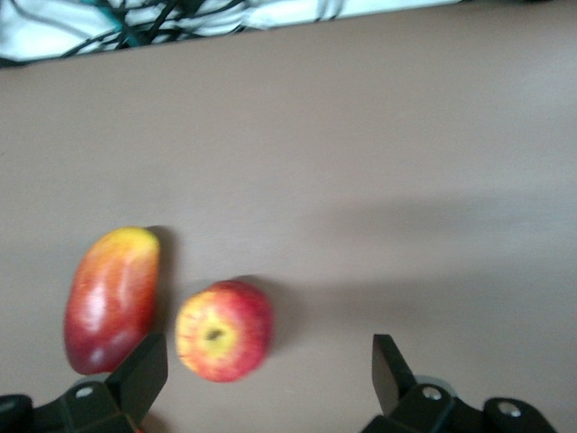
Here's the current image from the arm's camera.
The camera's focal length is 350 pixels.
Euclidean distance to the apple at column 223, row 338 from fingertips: 8 centimeters
